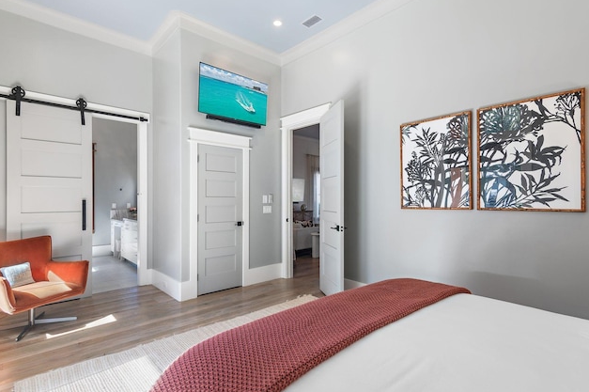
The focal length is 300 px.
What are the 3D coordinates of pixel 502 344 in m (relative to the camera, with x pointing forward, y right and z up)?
(1.10, 0.76, -0.55)

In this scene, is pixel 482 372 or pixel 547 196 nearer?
pixel 482 372

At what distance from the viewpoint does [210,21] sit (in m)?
3.63

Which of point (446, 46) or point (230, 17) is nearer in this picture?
point (446, 46)

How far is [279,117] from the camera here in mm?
4611

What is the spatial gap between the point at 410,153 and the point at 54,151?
3994 millimetres

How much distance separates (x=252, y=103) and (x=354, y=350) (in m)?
3.62

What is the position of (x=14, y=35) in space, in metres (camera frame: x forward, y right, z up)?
(3.22, -3.01, 1.73)

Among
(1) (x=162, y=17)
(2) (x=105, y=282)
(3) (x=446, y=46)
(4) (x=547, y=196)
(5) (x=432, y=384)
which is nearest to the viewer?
(5) (x=432, y=384)

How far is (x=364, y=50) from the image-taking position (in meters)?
3.50

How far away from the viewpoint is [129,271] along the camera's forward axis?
4888 mm

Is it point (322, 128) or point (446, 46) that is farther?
point (322, 128)

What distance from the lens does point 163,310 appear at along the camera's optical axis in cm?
325

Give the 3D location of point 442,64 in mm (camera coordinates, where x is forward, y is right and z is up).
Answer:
(2842, 1410, 1251)

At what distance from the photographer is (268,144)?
176 inches

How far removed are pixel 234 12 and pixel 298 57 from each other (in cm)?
117

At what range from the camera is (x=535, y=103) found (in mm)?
2293

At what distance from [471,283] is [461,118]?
147cm

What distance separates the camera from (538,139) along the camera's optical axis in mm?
2282

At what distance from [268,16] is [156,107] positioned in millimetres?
1928

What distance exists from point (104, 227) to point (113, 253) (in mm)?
562

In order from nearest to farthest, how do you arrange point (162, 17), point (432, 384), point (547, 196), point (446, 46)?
point (432, 384)
point (547, 196)
point (446, 46)
point (162, 17)

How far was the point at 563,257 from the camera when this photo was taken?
2.18 m
